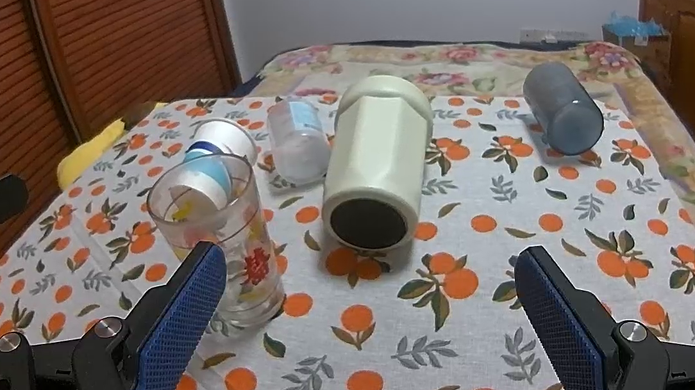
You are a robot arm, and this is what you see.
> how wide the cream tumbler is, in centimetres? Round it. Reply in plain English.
From the image, the width of the cream tumbler is estimated at 7 centimeters.
